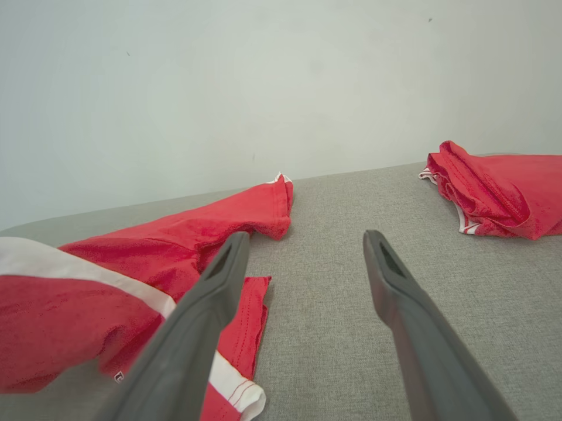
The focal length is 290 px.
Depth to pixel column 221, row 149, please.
roughly 640 millimeters

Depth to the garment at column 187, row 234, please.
roughly 284 millimeters

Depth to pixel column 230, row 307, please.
roughly 87 millimeters

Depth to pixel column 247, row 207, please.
roughly 335 millimeters

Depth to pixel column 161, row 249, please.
roughly 265 millimeters

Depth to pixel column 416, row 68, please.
roughly 503 millimeters

